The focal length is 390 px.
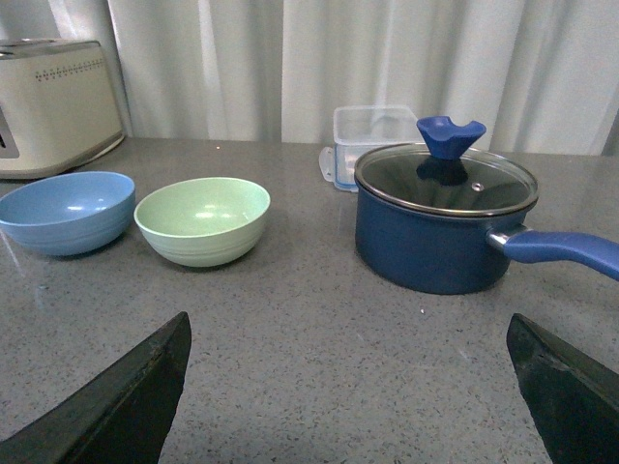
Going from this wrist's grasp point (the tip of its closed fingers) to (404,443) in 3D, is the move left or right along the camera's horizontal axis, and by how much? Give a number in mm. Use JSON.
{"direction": "right", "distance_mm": 48}

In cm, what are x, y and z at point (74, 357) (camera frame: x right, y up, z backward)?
(-17.4, -8.9, -28.3)

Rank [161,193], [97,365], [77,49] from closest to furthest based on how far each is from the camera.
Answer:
[97,365], [161,193], [77,49]

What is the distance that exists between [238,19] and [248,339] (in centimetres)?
56.5

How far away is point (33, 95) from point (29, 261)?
0.26 m

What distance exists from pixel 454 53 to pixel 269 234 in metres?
0.47

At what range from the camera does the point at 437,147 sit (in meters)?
0.34

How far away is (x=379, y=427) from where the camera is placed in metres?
0.23

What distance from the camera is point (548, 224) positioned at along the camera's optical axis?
0.46m

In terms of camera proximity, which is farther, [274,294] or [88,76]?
[88,76]

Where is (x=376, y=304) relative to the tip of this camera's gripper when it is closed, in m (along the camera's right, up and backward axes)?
(0.050, -0.037, -0.233)

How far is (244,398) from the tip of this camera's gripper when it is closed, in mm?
182

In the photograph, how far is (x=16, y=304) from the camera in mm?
337

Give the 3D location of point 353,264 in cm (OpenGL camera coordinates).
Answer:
(4.4, -2.8, -38.7)

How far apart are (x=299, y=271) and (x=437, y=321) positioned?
5.34 inches

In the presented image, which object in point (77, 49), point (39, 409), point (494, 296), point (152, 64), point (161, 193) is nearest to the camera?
point (39, 409)

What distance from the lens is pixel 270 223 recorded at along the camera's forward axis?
1.508ft

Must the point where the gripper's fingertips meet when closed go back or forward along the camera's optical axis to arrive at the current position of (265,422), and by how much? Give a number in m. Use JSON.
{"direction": "forward", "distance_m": 0.138}

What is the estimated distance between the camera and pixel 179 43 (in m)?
0.68

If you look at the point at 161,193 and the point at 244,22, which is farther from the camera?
the point at 244,22

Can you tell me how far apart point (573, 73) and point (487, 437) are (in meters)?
0.65

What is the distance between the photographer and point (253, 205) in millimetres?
423

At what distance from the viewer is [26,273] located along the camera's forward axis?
0.38 m

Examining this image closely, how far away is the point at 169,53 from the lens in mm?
687

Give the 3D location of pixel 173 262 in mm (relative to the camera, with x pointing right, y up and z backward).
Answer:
(-138, -26, -389)

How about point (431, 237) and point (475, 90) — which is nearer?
point (431, 237)

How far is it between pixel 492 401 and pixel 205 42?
26.75 inches
